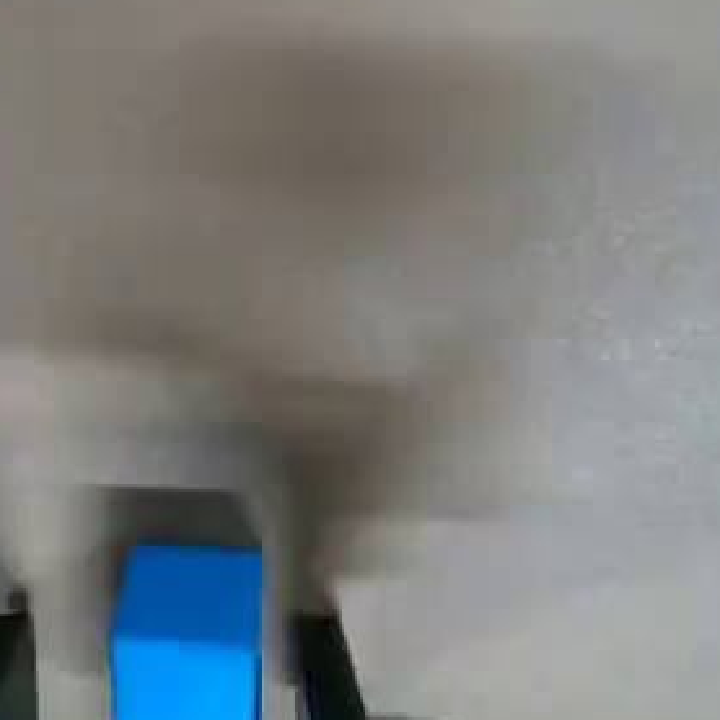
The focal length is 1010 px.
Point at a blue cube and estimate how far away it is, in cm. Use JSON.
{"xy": [187, 641], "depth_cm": 12.8}
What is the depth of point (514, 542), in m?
0.140
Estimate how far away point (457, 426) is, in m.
0.133
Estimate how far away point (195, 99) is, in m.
0.116
